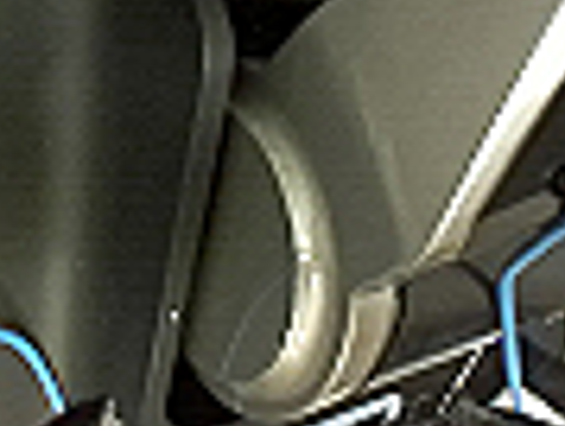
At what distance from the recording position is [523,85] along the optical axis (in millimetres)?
135

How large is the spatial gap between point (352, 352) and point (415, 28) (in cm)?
9.2

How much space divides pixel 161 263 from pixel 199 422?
3.66 inches

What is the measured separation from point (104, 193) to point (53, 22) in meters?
0.062

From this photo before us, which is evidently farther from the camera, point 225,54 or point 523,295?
point 523,295

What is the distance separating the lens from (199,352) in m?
0.218

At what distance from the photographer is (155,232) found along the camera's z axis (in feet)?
0.647

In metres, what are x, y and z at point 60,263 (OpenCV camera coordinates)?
(-0.085, 0.020, 0.208)

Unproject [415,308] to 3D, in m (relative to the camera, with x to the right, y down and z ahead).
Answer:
(0.041, 0.030, 0.190)

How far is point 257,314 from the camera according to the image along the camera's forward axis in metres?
0.190

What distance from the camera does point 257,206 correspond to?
0.183m

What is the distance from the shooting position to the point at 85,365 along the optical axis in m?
0.225

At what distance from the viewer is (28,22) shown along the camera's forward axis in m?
0.172

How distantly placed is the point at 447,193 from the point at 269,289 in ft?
0.211

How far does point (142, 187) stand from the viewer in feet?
0.638

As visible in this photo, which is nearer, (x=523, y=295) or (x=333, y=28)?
(x=333, y=28)

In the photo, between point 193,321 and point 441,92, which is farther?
point 193,321

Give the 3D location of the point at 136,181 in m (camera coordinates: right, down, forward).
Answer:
(-0.051, -0.011, 0.195)

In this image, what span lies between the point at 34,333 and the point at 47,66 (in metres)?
0.104

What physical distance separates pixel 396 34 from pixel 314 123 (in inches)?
1.31

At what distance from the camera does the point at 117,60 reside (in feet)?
0.603
